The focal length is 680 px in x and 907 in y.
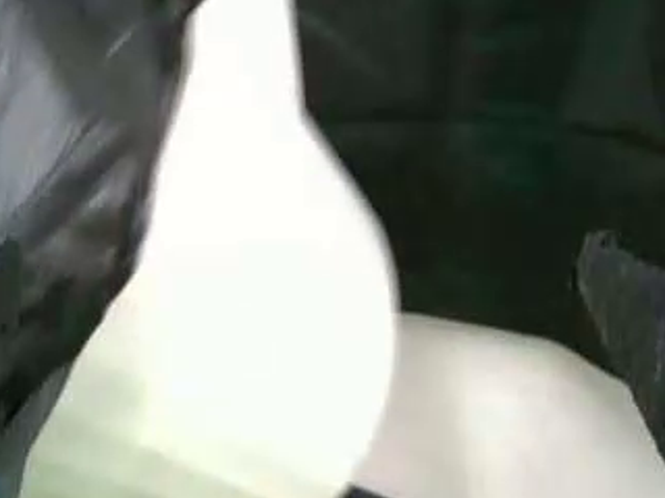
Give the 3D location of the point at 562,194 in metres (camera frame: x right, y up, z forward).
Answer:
(0.131, 0.024, 0.418)

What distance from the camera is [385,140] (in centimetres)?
44.2

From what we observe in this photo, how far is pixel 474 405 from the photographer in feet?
1.75

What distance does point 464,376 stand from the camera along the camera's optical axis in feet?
1.74

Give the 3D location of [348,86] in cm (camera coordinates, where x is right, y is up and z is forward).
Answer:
(0.8, 7.7, 43.4)

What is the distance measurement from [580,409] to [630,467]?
0.04m

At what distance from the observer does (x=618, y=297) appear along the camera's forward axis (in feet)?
0.38

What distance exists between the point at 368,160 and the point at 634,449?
23.7 cm

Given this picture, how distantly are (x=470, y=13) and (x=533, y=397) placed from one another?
0.732ft

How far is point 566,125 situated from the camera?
40.2 cm

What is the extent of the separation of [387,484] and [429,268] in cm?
19.1

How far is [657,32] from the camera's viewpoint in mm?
364

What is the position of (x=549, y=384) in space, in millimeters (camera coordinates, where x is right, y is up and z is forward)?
(150, -72, 504)

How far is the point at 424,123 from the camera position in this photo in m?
0.43

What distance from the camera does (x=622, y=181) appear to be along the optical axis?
40.0 centimetres

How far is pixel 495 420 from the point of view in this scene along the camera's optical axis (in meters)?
0.53
